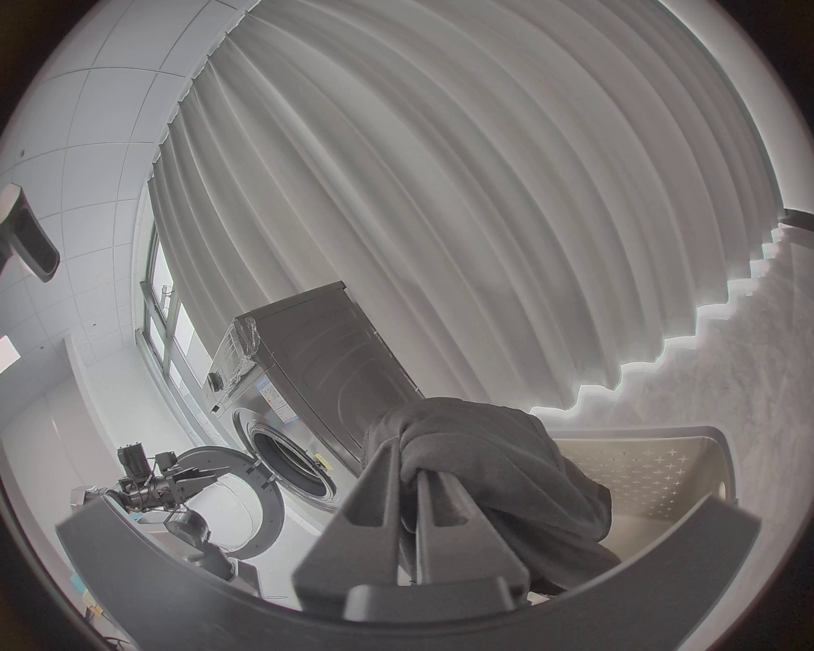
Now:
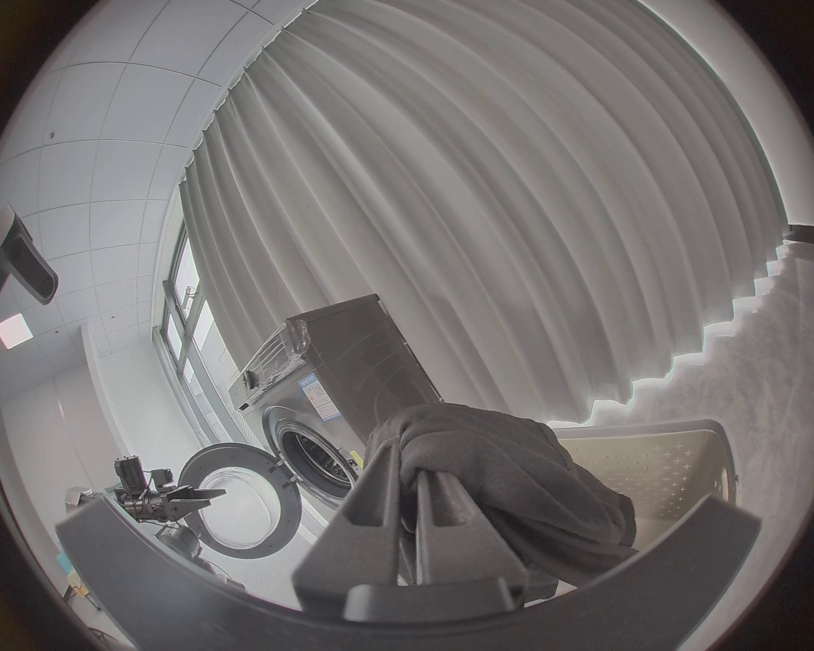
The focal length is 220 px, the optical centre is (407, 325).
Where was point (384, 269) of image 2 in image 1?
[350, 254]
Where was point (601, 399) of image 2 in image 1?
[587, 384]
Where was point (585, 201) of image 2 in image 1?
[567, 171]
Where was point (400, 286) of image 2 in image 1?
[368, 272]
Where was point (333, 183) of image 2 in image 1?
[294, 166]
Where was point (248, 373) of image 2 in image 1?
[211, 375]
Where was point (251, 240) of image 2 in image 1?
[217, 233]
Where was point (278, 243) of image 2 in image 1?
[243, 234]
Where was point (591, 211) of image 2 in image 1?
[574, 182]
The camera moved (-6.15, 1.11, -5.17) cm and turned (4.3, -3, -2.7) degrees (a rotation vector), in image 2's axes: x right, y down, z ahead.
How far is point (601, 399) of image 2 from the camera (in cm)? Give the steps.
In image 1: (587, 384)
Lens distortion: too large to triangulate
Depth ≈ 64.5 cm
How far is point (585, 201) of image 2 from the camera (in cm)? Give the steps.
In image 1: (567, 171)
Lens distortion: too large to triangulate
Depth ≈ 50.3 cm
